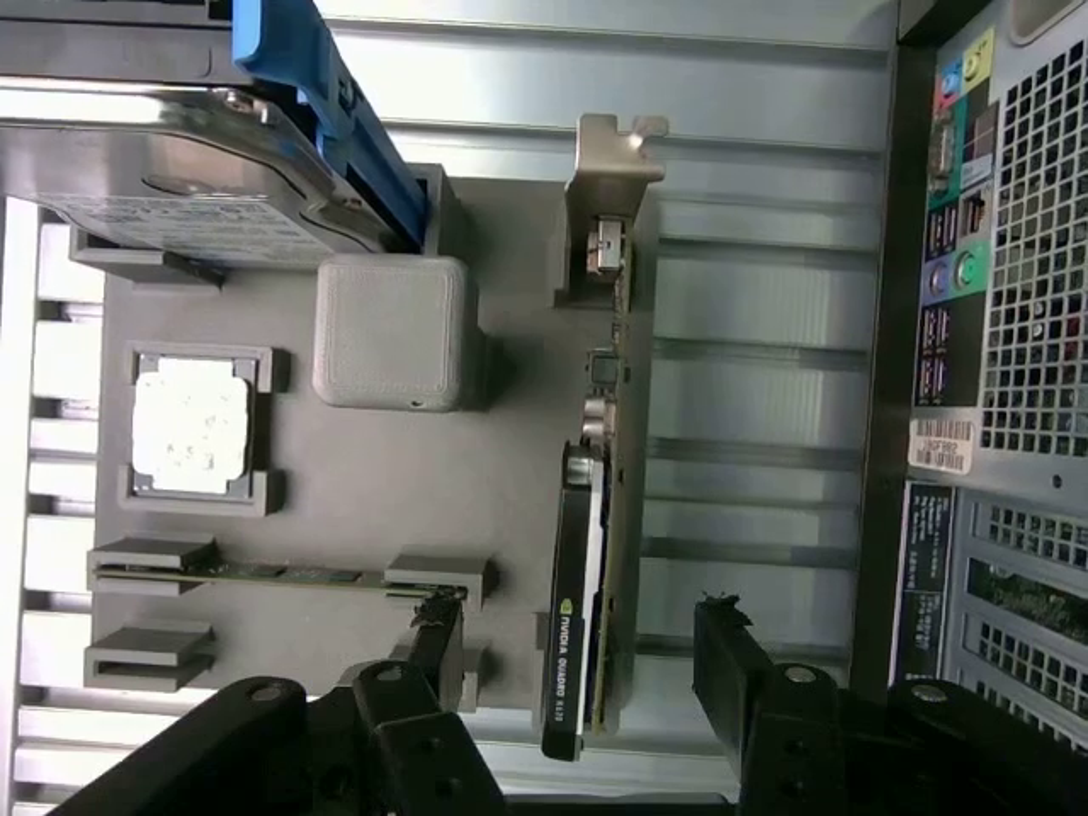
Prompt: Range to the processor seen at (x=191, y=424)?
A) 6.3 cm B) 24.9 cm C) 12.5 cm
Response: B)

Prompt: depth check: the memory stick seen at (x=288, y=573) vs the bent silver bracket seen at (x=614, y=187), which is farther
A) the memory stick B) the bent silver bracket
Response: A)

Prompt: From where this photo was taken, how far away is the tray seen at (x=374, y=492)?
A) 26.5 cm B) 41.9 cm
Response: A)

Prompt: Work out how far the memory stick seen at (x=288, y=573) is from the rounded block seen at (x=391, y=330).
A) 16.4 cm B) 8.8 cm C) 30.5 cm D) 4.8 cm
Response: A)

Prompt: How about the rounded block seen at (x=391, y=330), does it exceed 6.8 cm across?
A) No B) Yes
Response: A)

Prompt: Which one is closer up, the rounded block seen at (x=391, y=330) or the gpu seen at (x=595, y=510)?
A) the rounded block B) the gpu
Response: A)

